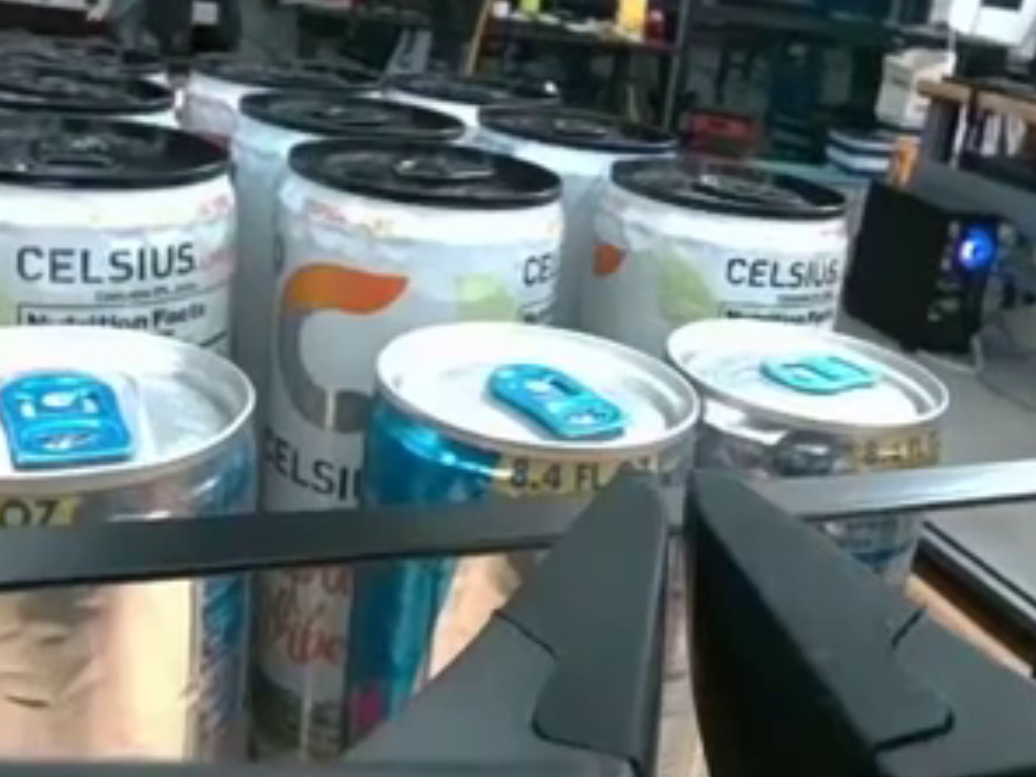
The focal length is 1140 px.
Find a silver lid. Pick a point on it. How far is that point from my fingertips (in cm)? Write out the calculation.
Where the fingertips would meet: at (690, 534), depth: about 10.9 cm
Silver lid: at (743, 358), depth: about 21.3 cm
Ahead = object depth - fingertip depth = 21.3 - 10.9 = 10.4 cm
Right of the fingertips: about 2.0 cm
Down from the fingertips: about -1.5 cm
Total distance = sqrt(ahead^2 + right^2 + down^2) = sqrt(10.4^2 + 2.0^2 + (-1.5)^2) = 10.7 cm
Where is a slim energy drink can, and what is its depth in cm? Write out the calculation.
Position in the image: (719, 236)
Opposite edges: (596, 249), (840, 272)
Apparent size = sqrt((840 - 596)^2 + (272 - 249)^2) = 245 px
True size: about 5.0 cm
Depth = focal length * true size / apparent size = 1140 * 5.0 / 245 = 23.3 cm
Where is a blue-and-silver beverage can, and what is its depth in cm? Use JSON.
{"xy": [26, 425], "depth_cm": 15.3}
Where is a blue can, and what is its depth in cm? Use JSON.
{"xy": [516, 407], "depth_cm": 18.1}
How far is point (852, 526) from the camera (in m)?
0.185
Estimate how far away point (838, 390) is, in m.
0.207
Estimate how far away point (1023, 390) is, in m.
3.131
